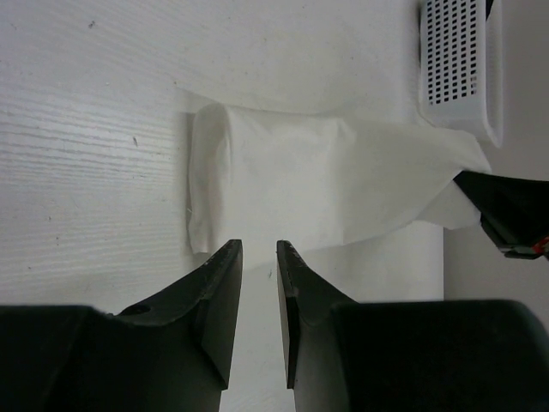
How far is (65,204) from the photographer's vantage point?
0.556 feet

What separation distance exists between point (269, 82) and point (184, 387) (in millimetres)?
266

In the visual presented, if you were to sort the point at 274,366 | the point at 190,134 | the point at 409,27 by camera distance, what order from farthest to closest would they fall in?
the point at 409,27
the point at 274,366
the point at 190,134

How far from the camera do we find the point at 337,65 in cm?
37.4

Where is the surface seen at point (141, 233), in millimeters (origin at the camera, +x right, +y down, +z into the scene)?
(-76, 13, 201)

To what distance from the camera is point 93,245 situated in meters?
0.180

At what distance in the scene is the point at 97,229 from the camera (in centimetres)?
18.1

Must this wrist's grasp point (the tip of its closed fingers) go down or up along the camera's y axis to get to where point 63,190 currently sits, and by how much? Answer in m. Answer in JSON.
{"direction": "up", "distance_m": 0.027}

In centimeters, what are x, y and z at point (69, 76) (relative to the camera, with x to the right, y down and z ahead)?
(-10.2, -6.9, 17.1)

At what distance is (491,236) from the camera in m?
0.325

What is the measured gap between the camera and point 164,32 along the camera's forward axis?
0.212 metres

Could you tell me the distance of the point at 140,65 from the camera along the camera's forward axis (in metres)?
0.200

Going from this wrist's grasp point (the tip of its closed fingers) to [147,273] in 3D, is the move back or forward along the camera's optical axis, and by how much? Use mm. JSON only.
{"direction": "forward", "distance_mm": 54}

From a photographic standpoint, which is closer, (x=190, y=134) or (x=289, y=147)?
(x=190, y=134)

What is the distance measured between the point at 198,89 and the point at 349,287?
0.278 m

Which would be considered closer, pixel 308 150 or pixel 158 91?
pixel 158 91

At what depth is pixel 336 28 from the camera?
1.229 ft

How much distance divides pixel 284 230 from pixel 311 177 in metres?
0.063

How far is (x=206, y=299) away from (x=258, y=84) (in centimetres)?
23.2

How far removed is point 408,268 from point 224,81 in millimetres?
436

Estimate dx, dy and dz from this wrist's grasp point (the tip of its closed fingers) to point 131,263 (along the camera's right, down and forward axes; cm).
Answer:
(-7.5, 1.4, 4.6)

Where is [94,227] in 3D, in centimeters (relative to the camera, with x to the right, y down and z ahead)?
(-9.4, 0.9, 18.0)

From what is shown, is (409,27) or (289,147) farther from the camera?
(409,27)

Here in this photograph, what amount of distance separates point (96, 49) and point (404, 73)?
19.29 inches

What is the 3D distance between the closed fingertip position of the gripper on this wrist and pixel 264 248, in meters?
0.133

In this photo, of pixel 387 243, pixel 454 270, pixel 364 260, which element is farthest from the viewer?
pixel 454 270

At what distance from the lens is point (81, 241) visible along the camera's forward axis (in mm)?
175
